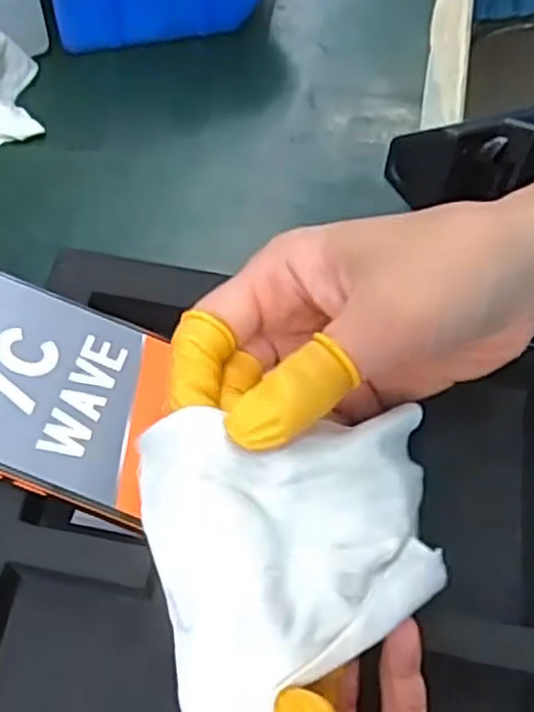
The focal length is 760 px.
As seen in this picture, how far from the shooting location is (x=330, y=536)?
9.19 inches

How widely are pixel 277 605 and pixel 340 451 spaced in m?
0.051

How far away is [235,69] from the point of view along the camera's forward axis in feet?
1.405

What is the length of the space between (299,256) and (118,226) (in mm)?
154

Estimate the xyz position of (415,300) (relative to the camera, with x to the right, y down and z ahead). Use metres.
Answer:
(0.041, -0.015, 0.226)

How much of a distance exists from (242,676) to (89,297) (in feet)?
0.559

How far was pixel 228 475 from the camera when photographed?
0.222m

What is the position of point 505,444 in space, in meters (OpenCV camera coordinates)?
(0.094, 0.037, 0.314)

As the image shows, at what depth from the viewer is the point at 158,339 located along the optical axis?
297 millimetres

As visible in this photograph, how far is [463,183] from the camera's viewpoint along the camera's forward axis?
11.75 inches

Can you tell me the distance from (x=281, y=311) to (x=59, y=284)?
0.112m

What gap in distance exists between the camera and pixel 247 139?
0.404m

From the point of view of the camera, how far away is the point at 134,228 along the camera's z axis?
0.375 metres

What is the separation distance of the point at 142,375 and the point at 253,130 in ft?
0.578

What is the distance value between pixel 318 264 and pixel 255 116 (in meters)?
0.194

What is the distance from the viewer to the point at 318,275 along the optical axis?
24.4 centimetres

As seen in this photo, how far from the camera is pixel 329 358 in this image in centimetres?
22.0

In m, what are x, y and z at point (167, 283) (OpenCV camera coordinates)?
(-0.042, -0.029, 0.315)
